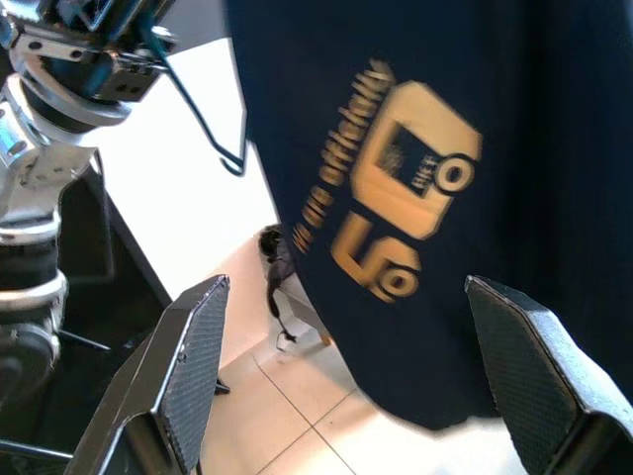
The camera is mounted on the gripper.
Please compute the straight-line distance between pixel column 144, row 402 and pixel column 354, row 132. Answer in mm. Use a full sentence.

The estimated distance from pixel column 354, row 132 to pixel column 144, row 402 is 223 millimetres.

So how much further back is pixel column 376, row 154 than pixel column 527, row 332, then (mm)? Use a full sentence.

Relative to the camera, pixel column 376, row 154 is deeper than pixel column 527, row 332 by 177 millimetres.

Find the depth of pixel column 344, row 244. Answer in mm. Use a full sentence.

Along the camera's viewing axis, pixel column 344, row 244 is 297 millimetres out.

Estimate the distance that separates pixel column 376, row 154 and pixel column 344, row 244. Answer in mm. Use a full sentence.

A string stretched from pixel column 376, row 154 to pixel column 344, row 244 would measure 73 millimetres.

